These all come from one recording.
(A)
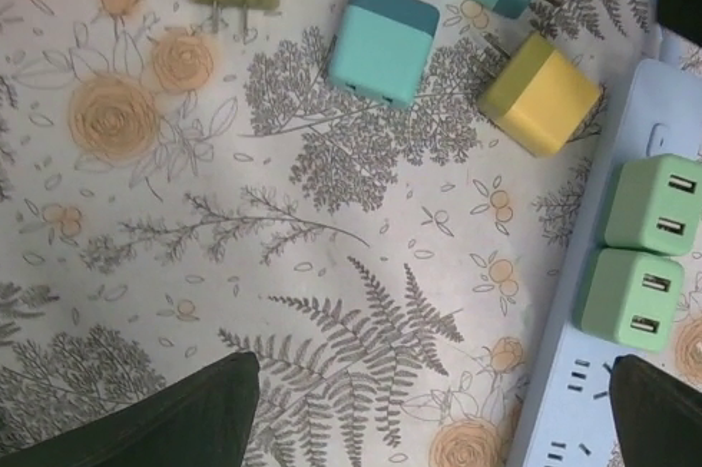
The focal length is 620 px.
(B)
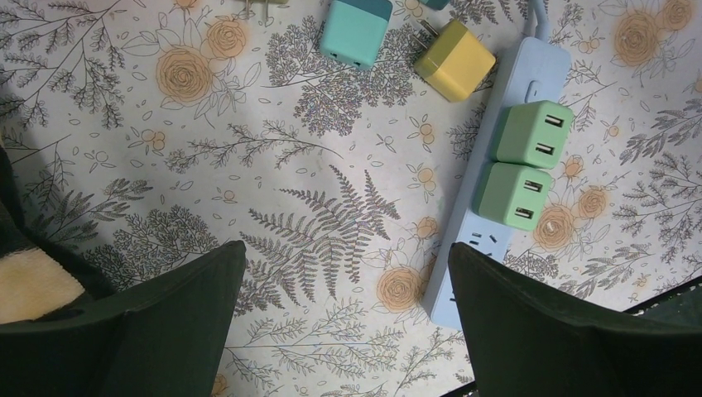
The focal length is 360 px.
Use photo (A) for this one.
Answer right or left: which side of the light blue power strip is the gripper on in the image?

left

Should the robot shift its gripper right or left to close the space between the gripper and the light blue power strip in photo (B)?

right

